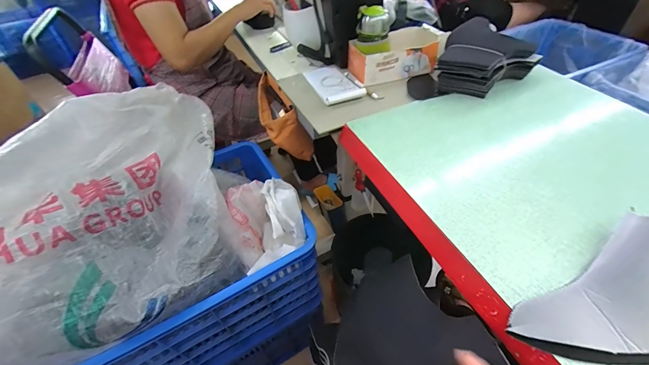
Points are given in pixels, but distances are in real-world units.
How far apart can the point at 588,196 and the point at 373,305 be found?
0.352 meters

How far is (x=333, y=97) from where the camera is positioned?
0.618m

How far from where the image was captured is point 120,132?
58.6 cm

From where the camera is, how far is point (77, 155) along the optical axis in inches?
22.36

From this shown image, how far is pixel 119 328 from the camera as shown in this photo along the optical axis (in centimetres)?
45.9

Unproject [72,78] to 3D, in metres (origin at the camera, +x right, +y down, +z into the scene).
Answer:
(-0.718, -0.296, 0.837)

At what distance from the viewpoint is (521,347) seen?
1.057 ft

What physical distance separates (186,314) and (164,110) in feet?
1.438

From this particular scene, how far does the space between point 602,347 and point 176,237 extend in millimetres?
603

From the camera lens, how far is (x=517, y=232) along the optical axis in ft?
1.291

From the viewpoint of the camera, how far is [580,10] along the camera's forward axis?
4.028ft

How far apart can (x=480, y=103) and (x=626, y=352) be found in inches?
17.74

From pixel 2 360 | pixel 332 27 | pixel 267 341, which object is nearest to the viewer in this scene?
pixel 2 360

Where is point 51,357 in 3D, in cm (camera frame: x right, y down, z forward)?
(-40.3, 25.9, 43.4)

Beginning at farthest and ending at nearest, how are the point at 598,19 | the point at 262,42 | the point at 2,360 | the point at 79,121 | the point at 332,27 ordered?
1. the point at 598,19
2. the point at 262,42
3. the point at 332,27
4. the point at 79,121
5. the point at 2,360

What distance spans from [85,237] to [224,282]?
239 mm

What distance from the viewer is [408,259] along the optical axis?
1.448 feet

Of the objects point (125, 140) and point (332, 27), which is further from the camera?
point (332, 27)

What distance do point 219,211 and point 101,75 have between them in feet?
2.282

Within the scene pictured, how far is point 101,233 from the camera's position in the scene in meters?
0.500

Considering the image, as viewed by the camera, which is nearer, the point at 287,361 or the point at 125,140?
the point at 125,140

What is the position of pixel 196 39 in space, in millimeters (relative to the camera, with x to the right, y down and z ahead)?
(-344, -384, 790)

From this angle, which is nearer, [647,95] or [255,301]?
[255,301]
